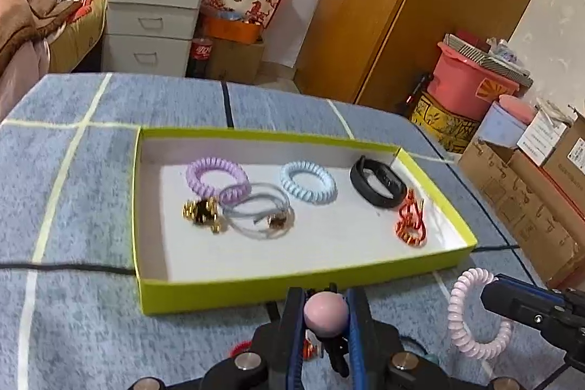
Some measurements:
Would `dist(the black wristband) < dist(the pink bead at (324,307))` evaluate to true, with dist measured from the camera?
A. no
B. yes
A.
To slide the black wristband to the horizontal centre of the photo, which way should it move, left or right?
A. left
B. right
A.
